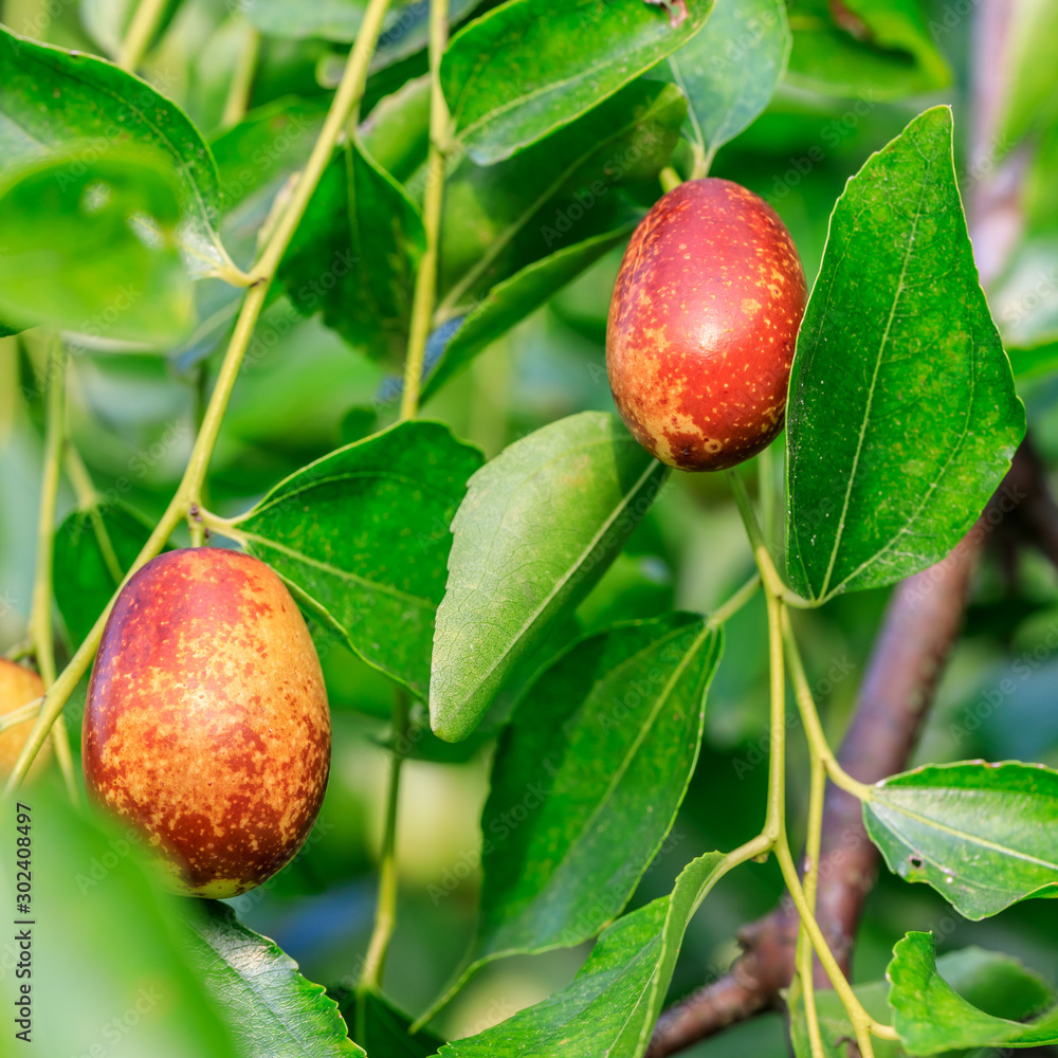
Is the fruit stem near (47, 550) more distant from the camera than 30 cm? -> no
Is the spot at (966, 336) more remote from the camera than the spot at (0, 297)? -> yes
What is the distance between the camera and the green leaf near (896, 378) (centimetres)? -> about 17 cm
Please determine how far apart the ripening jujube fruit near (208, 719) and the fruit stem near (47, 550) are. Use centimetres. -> about 6 cm
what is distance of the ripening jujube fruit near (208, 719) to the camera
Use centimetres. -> about 16 cm
